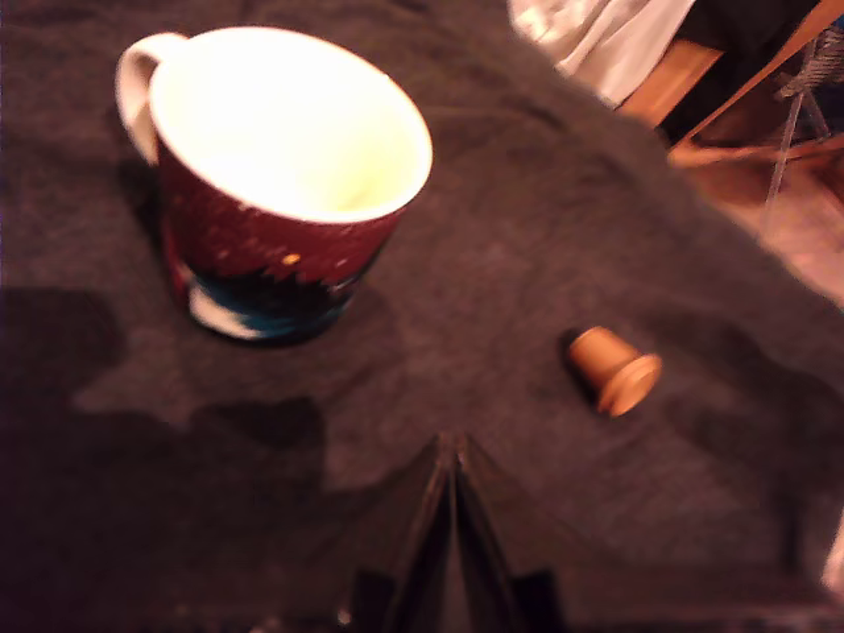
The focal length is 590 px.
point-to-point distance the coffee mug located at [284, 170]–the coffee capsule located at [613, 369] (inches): 6.1
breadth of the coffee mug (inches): 3.2
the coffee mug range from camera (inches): 8.7
